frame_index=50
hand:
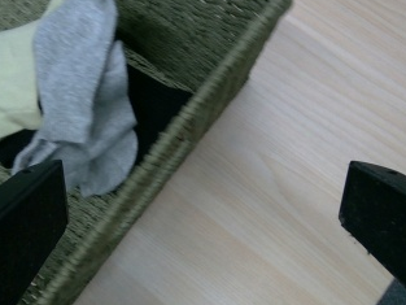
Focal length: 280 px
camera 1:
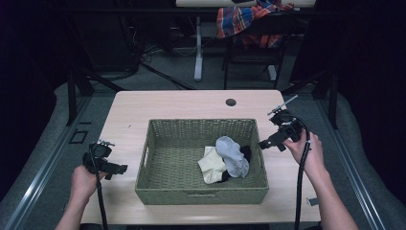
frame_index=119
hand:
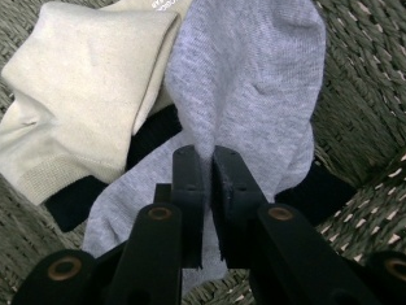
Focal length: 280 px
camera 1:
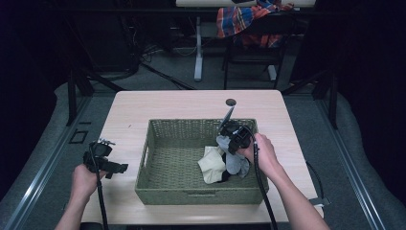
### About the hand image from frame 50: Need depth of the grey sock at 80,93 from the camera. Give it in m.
0.181 metres.

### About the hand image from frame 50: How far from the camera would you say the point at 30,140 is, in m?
Its depth is about 0.218 metres.

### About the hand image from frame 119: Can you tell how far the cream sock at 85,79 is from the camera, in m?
Close to 0.136 metres.

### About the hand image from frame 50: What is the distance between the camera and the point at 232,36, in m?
It's roughly 0.212 metres from the lens.

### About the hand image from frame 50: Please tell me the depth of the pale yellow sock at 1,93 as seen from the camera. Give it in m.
That's 0.211 metres.

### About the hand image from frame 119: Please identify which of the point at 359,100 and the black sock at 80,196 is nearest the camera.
The black sock at 80,196 is nearer the lens.

